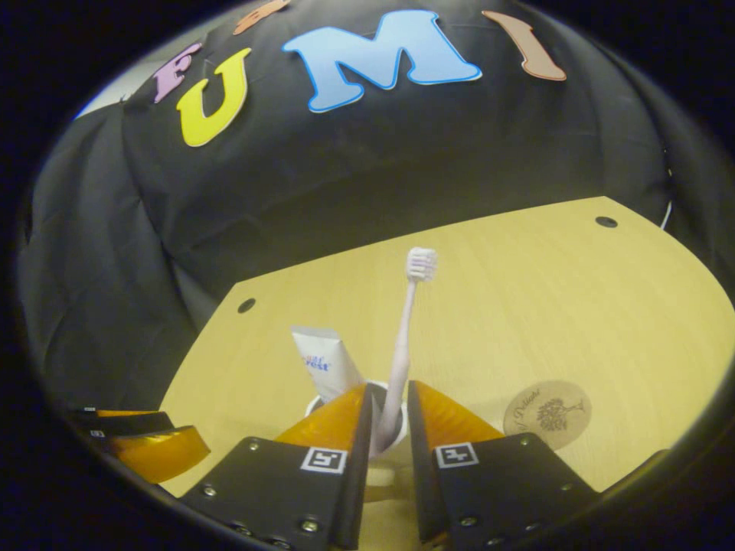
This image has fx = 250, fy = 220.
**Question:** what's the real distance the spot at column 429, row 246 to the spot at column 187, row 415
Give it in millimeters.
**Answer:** approximately 606mm

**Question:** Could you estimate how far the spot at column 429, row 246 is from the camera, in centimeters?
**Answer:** approximately 51.8cm

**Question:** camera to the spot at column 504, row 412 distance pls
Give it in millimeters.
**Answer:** approximately 168mm

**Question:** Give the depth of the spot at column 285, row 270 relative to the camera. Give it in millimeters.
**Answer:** approximately 671mm

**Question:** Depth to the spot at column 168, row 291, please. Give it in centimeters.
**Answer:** approximately 70.4cm

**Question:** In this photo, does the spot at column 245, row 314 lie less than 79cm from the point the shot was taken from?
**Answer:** yep

